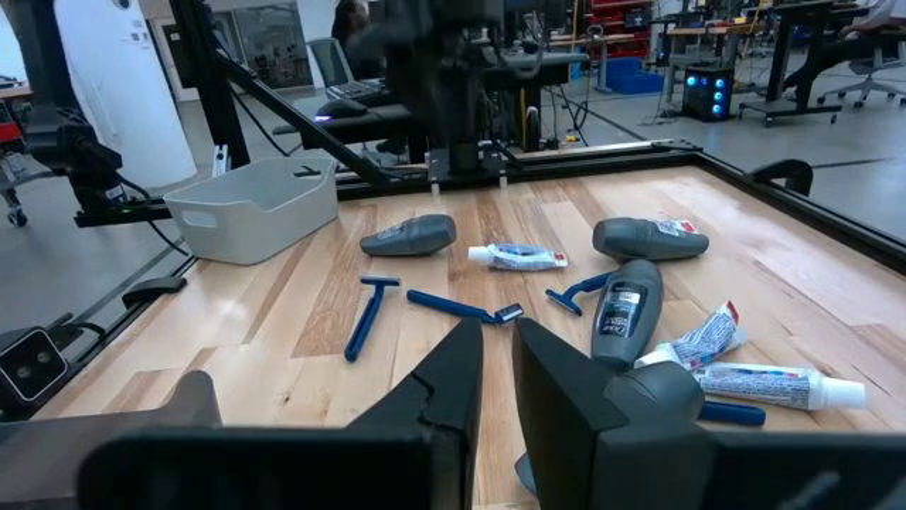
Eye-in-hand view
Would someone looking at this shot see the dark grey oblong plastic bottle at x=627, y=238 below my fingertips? no
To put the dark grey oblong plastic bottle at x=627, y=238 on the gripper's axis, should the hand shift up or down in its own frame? down
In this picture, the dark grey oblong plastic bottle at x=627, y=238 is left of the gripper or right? right
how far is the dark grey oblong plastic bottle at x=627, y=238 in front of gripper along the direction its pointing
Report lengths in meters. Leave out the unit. 0.333
